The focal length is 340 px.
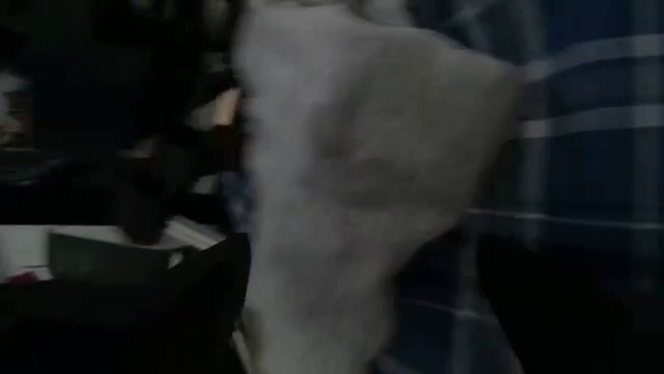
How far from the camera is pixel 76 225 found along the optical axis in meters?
0.380

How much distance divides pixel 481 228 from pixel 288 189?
0.064m

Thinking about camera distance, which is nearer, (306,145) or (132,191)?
(306,145)

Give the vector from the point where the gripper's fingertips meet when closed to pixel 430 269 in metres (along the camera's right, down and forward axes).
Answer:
(0.024, 0.011, 0.011)

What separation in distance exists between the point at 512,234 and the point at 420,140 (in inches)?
1.57

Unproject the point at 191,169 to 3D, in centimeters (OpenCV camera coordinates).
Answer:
(-8.2, -1.0, 19.2)

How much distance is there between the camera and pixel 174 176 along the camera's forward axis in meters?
0.191

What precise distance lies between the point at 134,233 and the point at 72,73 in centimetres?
10.3

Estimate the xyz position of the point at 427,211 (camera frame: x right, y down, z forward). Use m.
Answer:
(0.030, 0.007, 0.108)

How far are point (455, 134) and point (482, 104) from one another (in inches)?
0.47

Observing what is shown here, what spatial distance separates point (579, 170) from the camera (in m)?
0.091

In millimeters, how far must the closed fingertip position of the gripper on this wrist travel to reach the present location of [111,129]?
109

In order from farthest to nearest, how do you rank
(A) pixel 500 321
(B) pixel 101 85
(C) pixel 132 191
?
(C) pixel 132 191, (B) pixel 101 85, (A) pixel 500 321

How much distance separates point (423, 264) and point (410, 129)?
0.164 feet

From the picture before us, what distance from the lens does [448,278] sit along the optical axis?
0.116 meters

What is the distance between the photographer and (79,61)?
4.71 inches

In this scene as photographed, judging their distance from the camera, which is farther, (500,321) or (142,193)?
(142,193)

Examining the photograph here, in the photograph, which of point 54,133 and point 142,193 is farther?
point 142,193

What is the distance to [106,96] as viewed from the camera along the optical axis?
127 millimetres

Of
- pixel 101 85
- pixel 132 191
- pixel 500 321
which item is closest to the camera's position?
pixel 500 321

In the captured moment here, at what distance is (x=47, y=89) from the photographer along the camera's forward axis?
116mm

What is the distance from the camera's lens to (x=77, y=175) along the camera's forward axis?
1.201ft

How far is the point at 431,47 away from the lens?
0.097 metres

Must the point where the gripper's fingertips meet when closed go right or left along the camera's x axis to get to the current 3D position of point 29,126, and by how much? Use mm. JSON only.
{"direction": "left", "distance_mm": 117}

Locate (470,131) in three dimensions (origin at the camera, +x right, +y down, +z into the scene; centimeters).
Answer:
(4.2, -1.8, 10.4)

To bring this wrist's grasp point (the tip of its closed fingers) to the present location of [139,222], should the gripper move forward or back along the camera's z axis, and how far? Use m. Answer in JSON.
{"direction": "forward", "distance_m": 0.083}
